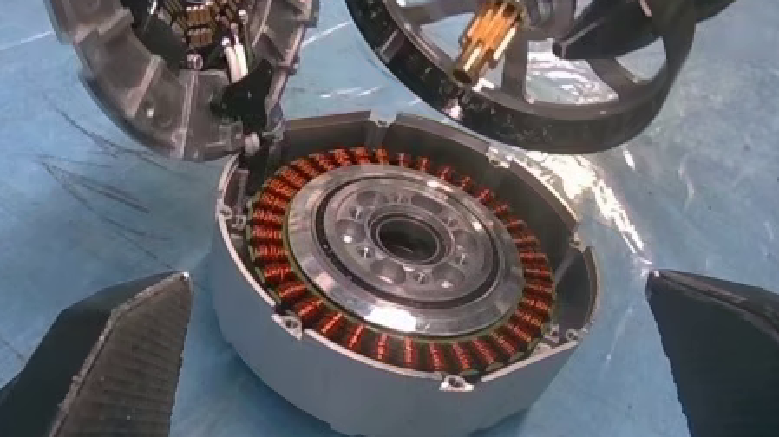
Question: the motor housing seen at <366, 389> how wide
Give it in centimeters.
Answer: 8.5

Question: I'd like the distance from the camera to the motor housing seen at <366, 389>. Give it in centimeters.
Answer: 12.8

